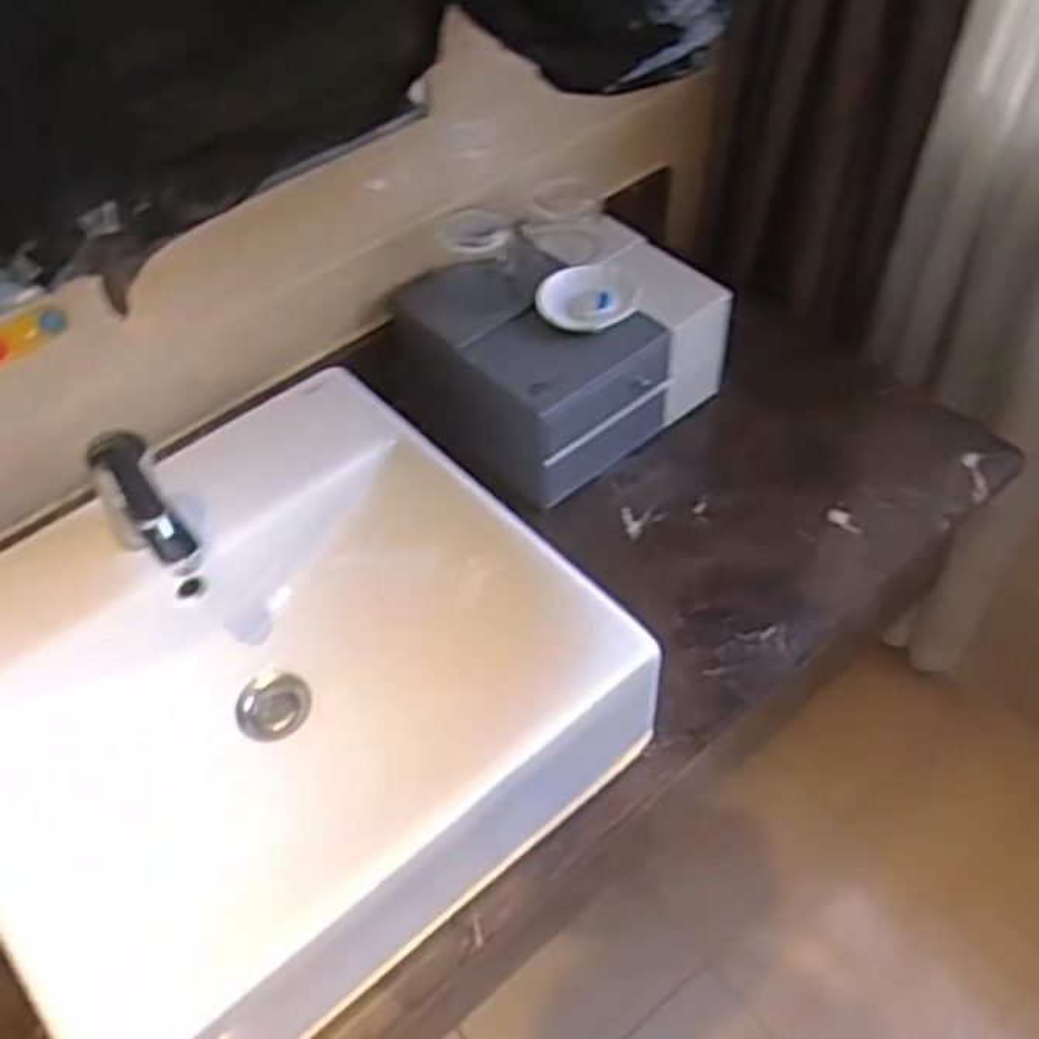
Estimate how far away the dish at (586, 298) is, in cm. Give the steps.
Edges: (534, 303), (637, 294)
True size ≈ 10.1 cm
Size in the image = √((637 − 534)² + (303 − 294)²) = 103 px
Focal length ≈ 1040 px
Distance from the camera = focal length × true size / size in the image = 1040 × 10.1 / 103 = 102.0 cm
